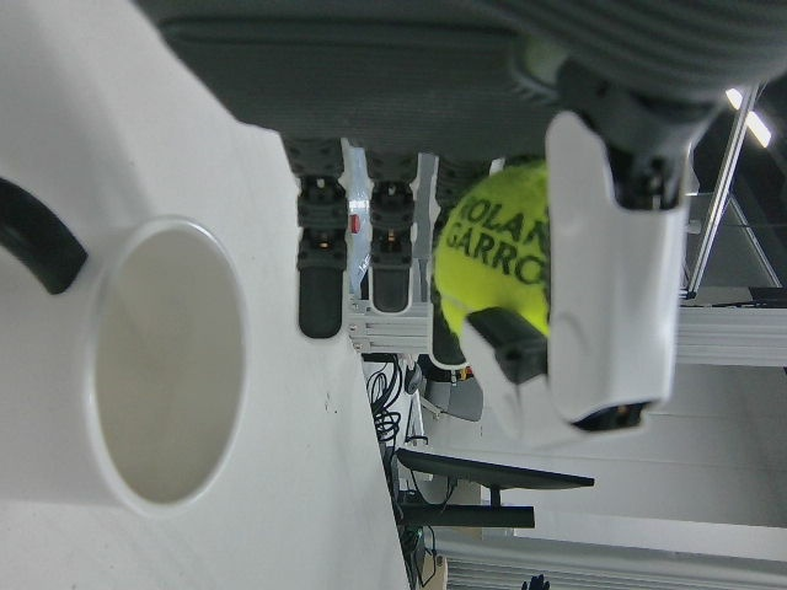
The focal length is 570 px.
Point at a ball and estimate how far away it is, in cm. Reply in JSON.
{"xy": [498, 263], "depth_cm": 12.1}
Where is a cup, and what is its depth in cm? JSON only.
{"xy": [166, 363], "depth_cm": 23.2}
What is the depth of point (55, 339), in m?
0.145
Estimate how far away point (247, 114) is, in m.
0.094
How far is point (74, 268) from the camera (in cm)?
15.1
